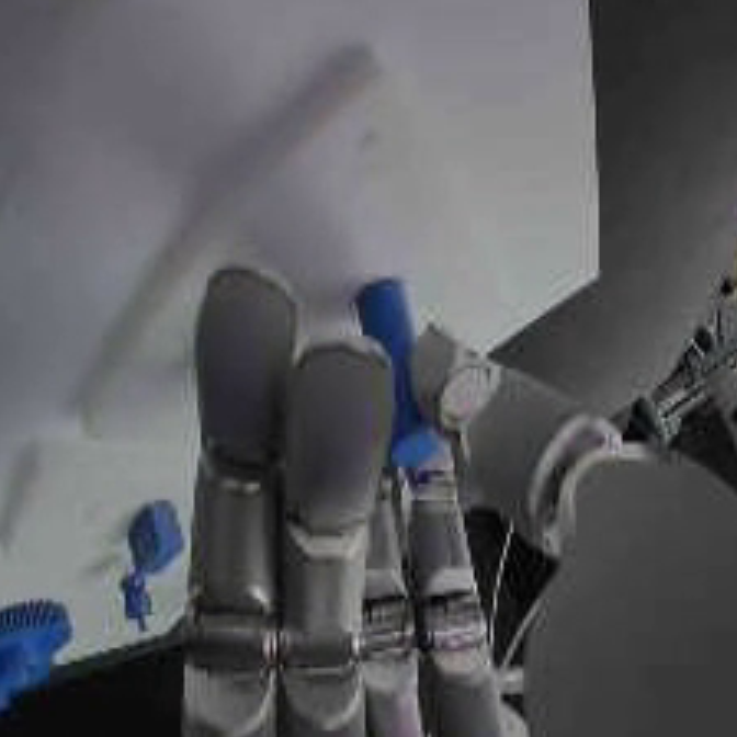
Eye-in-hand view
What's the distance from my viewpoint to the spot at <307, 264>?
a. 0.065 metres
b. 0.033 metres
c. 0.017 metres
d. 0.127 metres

d.

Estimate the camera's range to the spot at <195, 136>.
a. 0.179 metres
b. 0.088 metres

b.

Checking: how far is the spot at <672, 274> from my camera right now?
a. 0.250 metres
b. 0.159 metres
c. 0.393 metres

a.

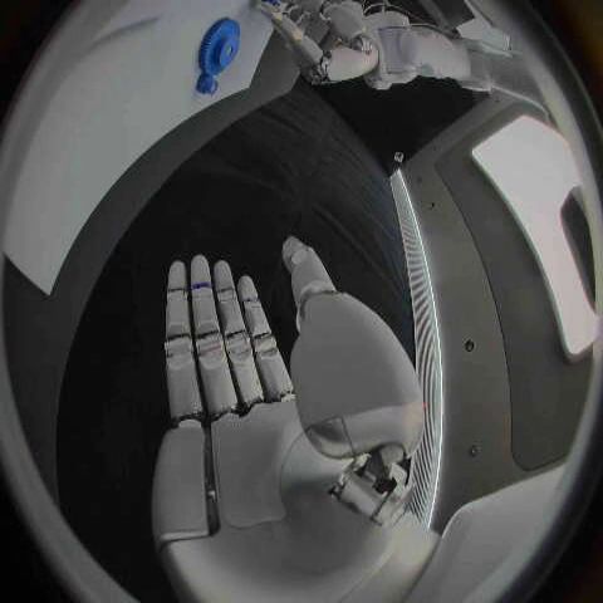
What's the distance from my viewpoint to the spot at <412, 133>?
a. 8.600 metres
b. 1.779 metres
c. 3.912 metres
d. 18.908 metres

b.

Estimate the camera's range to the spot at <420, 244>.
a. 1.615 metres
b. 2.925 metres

a.

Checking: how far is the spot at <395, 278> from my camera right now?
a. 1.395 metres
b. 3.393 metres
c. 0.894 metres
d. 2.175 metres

a.

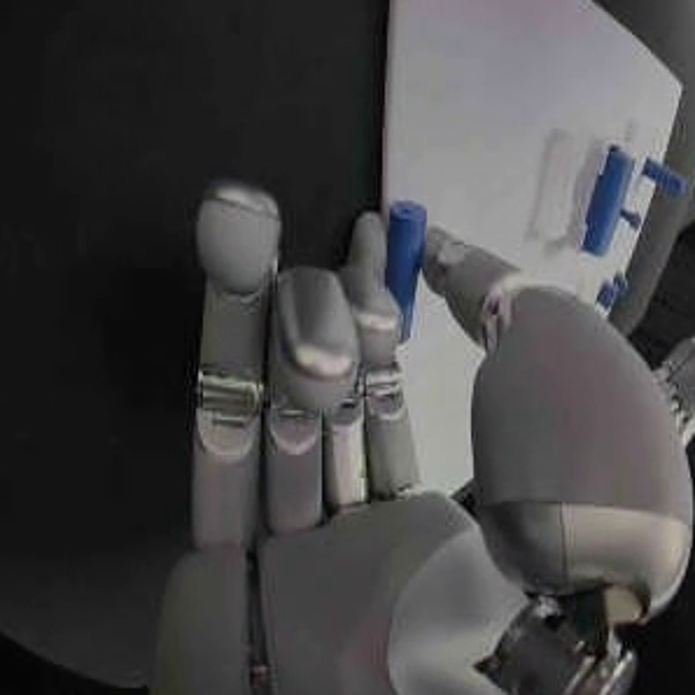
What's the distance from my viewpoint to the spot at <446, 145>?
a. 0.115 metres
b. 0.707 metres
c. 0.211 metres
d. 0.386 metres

a.

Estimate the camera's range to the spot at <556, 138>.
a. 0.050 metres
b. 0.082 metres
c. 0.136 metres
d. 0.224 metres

c.

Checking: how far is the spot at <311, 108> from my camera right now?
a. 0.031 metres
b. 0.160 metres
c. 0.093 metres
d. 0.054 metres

c.

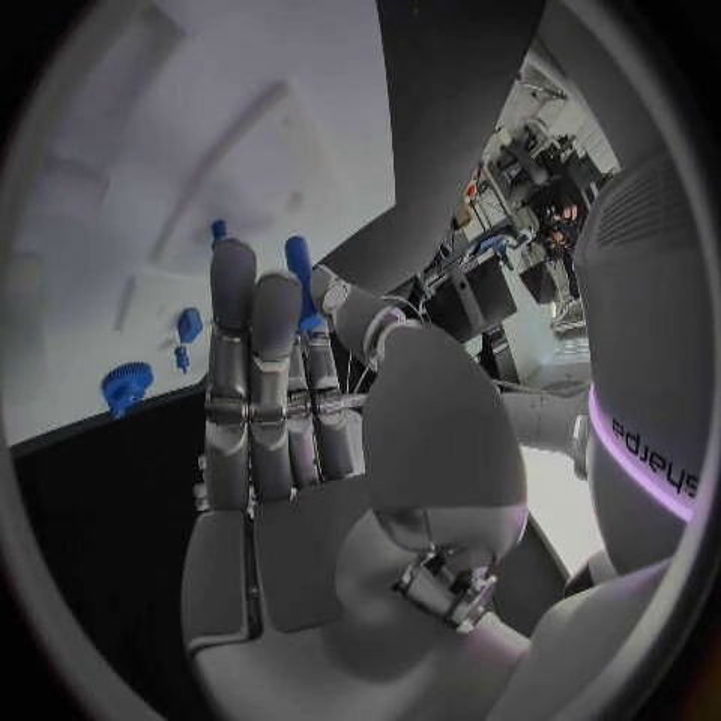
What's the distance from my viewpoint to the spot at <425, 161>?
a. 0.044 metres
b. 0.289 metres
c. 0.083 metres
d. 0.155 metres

d.

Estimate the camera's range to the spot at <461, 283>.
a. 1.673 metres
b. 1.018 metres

b.

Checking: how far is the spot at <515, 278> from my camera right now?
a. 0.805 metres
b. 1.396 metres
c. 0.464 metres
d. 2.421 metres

d.

